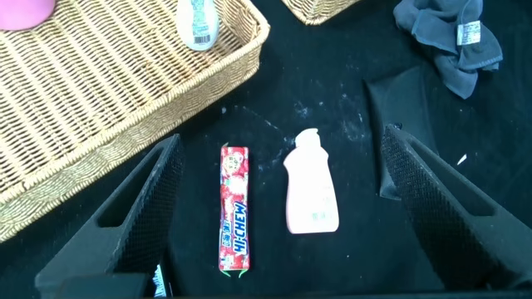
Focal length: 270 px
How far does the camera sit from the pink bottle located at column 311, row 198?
~279 millimeters
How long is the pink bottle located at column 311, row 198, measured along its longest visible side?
~113 millimeters
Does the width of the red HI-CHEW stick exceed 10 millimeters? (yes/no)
Yes
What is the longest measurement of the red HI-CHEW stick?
~125 millimeters
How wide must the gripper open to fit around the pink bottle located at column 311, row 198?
~46 millimeters
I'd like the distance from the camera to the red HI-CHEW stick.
~263 millimeters
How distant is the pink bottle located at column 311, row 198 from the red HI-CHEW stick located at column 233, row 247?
~93 millimeters
